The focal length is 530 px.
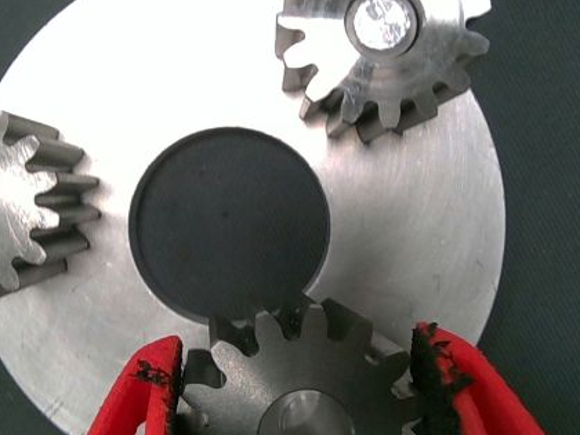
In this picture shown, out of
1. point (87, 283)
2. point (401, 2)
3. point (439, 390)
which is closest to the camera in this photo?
point (439, 390)

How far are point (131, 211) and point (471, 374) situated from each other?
0.288 ft

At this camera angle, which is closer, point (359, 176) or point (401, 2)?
point (401, 2)

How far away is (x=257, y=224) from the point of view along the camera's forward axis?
13.8 centimetres

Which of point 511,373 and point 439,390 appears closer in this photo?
point 439,390

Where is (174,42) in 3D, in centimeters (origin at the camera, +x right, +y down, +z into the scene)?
(-2.9, -4.3, 12.8)

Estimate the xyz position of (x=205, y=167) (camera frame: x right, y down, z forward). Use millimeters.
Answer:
(-22, -13, 137)

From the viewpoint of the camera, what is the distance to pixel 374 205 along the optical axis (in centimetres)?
13.4

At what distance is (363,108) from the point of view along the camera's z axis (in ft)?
0.363

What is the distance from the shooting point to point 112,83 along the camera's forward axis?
12.8 cm

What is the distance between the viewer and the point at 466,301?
13.7 centimetres

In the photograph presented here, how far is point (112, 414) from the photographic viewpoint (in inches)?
2.90

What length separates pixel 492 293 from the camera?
0.451 ft

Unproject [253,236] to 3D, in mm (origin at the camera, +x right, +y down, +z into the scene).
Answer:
(-10, 5, 138)

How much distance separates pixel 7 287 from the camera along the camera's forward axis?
0.342ft

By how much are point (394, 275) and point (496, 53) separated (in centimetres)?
6.4

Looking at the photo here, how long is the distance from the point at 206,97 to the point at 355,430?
0.083 meters

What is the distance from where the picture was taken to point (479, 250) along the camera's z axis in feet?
0.448

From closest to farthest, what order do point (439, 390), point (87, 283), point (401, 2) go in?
1. point (439, 390)
2. point (401, 2)
3. point (87, 283)

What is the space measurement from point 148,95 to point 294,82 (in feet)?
0.123

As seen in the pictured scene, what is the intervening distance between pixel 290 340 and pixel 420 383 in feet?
0.076

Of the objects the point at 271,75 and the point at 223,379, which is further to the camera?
the point at 271,75

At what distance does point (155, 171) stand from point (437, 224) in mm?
73
